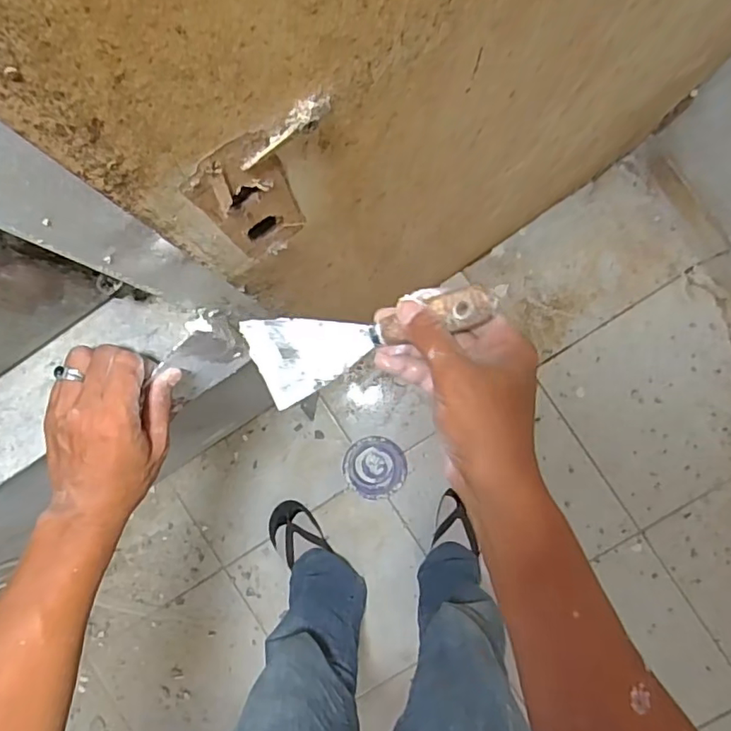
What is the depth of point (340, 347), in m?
0.388
